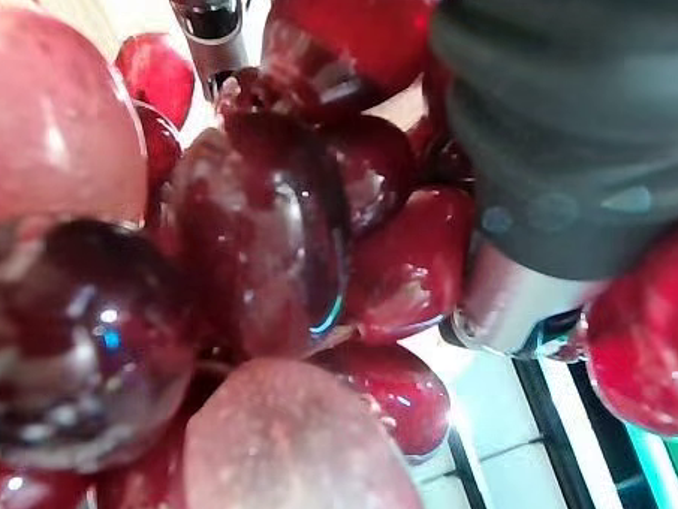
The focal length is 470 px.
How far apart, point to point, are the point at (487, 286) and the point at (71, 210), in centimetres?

Just about 6.2 cm.

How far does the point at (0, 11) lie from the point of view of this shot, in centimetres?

The point at (0, 11) sits about 6.5 cm away.

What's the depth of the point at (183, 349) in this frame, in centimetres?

Looks like 6.1 cm.

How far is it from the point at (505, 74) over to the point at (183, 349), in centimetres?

The distance is about 5.1 cm.

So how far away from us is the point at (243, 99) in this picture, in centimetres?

Estimated at 8.0 cm.

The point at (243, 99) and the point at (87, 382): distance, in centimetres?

Straight line: 5.1 cm.

